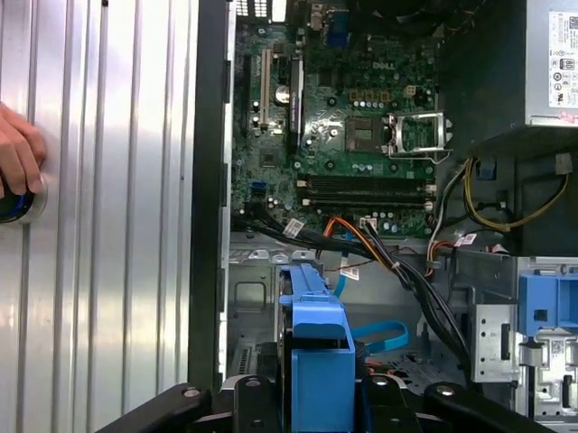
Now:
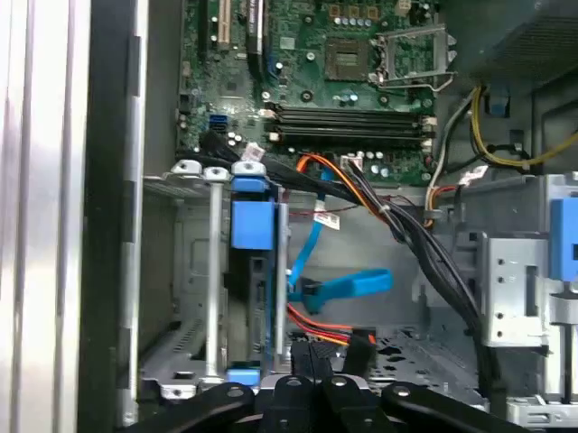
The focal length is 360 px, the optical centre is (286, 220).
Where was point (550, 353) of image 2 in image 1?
[518, 385]
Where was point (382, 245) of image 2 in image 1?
[390, 287]
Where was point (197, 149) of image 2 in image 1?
[242, 211]
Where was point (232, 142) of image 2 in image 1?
[271, 205]
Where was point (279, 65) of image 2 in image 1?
[309, 141]
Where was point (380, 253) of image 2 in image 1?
[389, 293]
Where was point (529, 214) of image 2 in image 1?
[506, 280]
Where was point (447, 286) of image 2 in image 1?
[444, 331]
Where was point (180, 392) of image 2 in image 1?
hidden
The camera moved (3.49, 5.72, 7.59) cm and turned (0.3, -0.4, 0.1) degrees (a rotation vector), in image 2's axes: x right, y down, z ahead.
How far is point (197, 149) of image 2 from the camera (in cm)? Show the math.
Same point in image 1: (242, 211)
Lens distortion: small
Without the rotation = (242, 211) rotated by (-0.3, 0.4, -0.1) degrees = (245, 213)
Shift in y = 213 − 149 = 64 px
Pixels from centre = 213 − 220 = -7 px
Depth = (focal length × move down − pixels from centre × move ahead) / shift = (360 × 5.72 − (-7) × 7.59) / 64 = (2059.2 − (-53.13)) / 64 = 2112.33 / 64 = 33.0 cm
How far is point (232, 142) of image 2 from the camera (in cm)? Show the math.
Same point in image 1: (271, 205)
Lens distortion: small
Without the rotation = (271, 205) rotated by (-0.3, 0.4, -0.1) degrees = (273, 207)
Shift in y = 207 − 142 = 65 px
Pixels from centre = 207 − 220 = -13 px
Depth = (focal length × move down − pixels from centre × move ahead) / shift = (360 × 5.72 − (-13) × 7.59) / 65 = (2059.2 − (-98.67)) / 65 = 2157.87 / 65 = 33.2 cm
